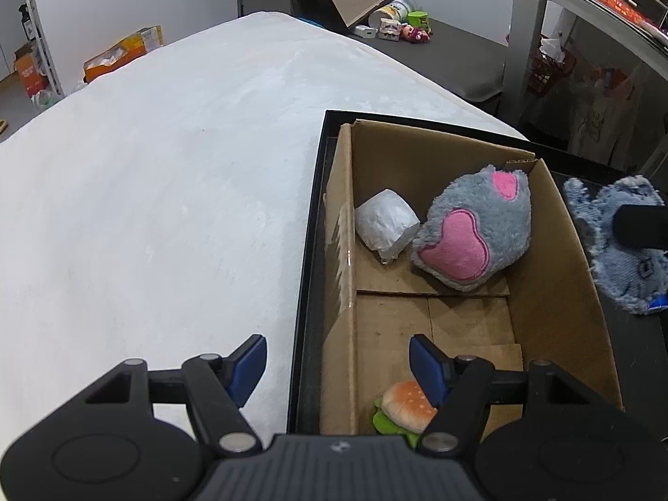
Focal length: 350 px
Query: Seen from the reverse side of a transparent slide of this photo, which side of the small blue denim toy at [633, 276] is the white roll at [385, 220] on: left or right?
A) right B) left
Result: A)
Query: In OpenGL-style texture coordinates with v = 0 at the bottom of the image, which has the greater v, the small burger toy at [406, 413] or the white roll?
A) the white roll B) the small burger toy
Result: A)
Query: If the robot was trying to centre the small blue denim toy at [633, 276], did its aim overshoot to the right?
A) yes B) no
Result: B)
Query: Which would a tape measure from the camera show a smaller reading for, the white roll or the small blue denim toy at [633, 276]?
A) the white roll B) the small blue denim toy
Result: B)
